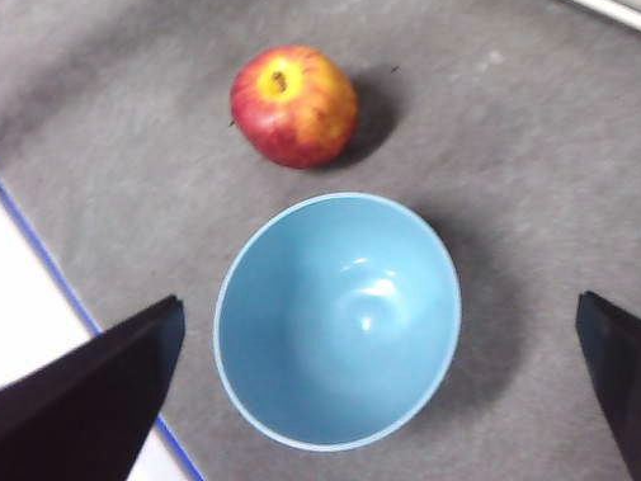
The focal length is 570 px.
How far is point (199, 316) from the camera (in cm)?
34.7
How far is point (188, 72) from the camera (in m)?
0.44
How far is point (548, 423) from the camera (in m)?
0.27
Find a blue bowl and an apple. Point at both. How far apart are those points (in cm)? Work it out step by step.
Blue bowl: at (338, 310), depth ≈ 32.0 cm
Apple: at (292, 103), depth ≈ 32.6 cm
Difference in the image plane ≈ 12.0 cm
Depth difference = 32.6 - 32.0 = 0.6 cm
Total distance = √(difference in the image plane² + depth difference²) = √(12.0² + 0.6²) = 12.0 cm
